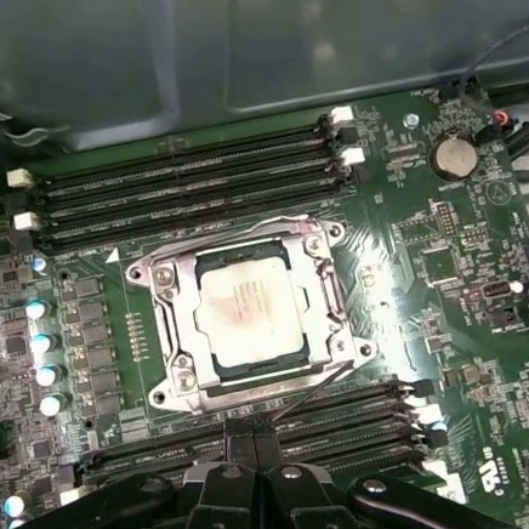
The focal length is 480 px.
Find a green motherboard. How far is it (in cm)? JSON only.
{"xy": [51, 263], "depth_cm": 21.8}
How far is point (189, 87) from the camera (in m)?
0.199
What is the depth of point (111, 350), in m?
0.209
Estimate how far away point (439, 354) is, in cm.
21.8
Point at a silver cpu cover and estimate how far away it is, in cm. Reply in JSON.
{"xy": [248, 302], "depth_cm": 21.1}
